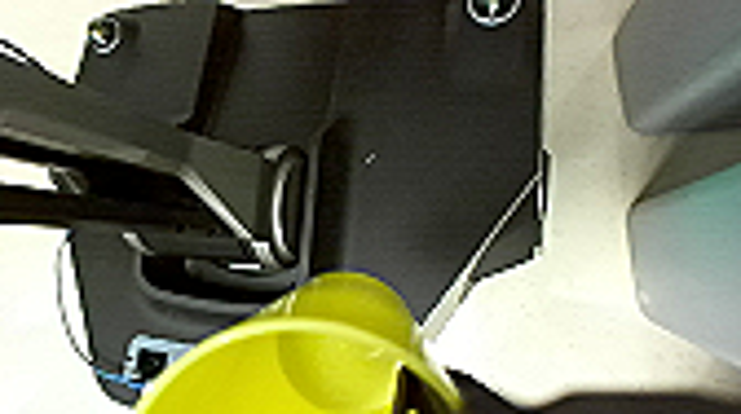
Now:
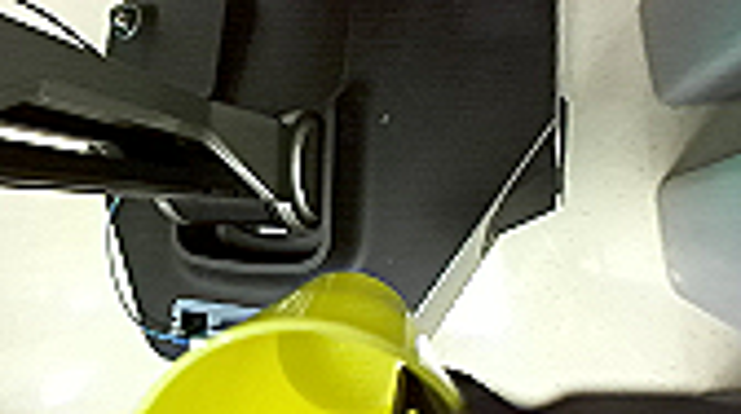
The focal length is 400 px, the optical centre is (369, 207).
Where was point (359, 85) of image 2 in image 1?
[345, 122]
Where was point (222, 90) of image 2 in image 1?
[201, 118]
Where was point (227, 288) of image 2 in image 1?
[191, 326]
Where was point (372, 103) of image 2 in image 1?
[358, 141]
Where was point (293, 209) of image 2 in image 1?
[270, 249]
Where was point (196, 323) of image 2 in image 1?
[154, 364]
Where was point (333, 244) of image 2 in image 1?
hidden
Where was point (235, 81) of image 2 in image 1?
[216, 110]
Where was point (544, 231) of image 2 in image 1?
[521, 273]
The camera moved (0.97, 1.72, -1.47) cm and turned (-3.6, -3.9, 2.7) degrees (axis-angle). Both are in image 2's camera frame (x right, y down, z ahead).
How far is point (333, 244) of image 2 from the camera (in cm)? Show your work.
Same point in image 1: hidden, so can't triangulate
Depth by eye ≈ 41.6 cm
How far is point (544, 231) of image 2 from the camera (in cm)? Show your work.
Same point in image 1: (521, 273)
Lens distortion: small
Corrected for the turn = (521, 273) rotated by (3.6, 3.9, -2.7) degrees = (554, 241)
Shift in x = 554 - 544 = 10 px
Pixels from centre = 554 - 369 = 185 px
Depth = (focal length * move right - pixels from centre * move ahead) / shift = (400 * 0.97 - 185 * (-1.47)) / 10 = (388 - (-271.95)) / 10 = 659.95 / 10 = 66.0 cm
